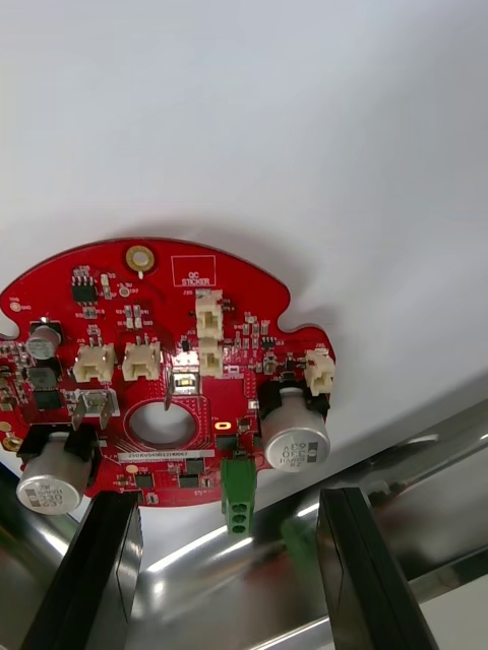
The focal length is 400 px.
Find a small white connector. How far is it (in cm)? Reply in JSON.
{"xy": [319, 373], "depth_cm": 9.7}
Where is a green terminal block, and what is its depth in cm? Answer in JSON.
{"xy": [238, 479], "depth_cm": 11.4}
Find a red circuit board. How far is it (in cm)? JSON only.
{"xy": [251, 346], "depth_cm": 9.8}
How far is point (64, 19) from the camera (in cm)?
8.3
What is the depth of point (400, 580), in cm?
7.3
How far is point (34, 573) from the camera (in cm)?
12.6
